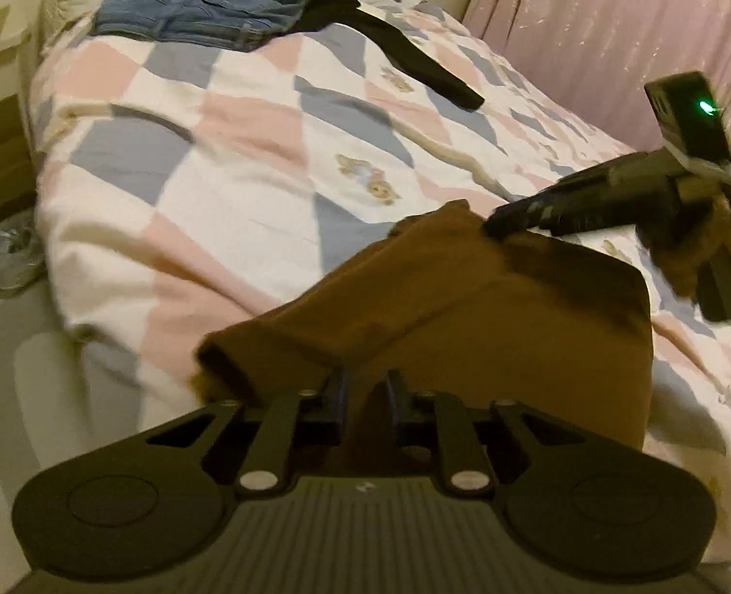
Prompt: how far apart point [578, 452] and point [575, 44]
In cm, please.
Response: About 184.1cm.

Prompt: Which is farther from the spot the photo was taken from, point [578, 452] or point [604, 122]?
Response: Point [604, 122].

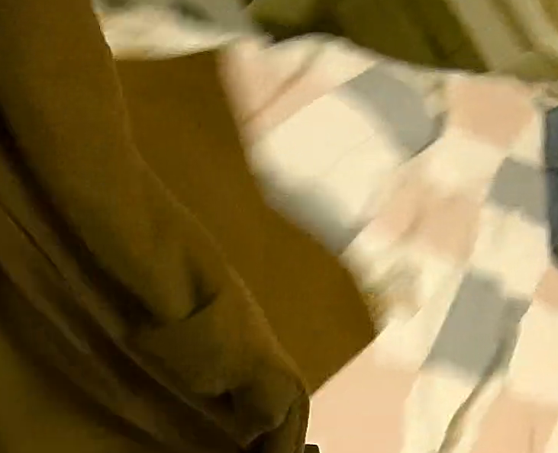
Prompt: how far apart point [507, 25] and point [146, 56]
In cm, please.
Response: About 99.5cm.

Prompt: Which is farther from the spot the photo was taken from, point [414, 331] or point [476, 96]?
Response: Point [476, 96].

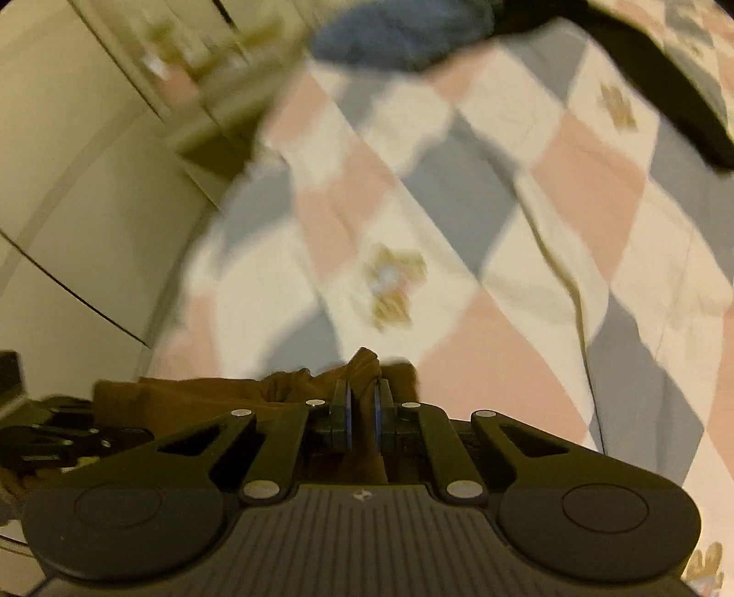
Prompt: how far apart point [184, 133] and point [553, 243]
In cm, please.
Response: About 125.8cm.

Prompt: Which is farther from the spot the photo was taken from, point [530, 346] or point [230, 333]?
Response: Point [230, 333].

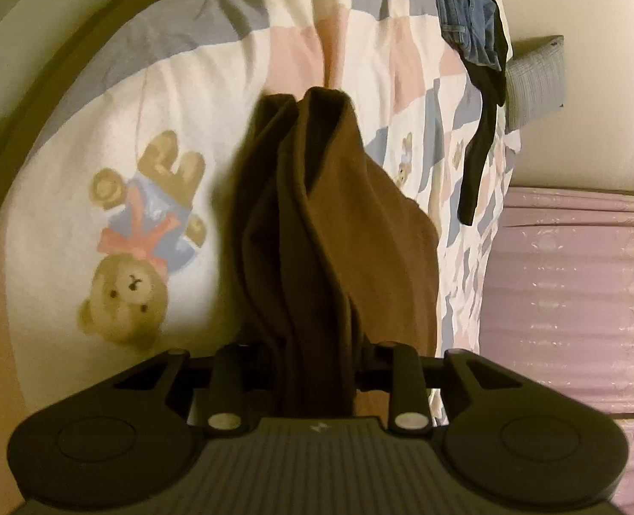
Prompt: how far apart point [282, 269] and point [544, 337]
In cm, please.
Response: About 201.7cm.

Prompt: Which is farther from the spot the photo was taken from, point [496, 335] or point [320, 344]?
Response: Point [496, 335].

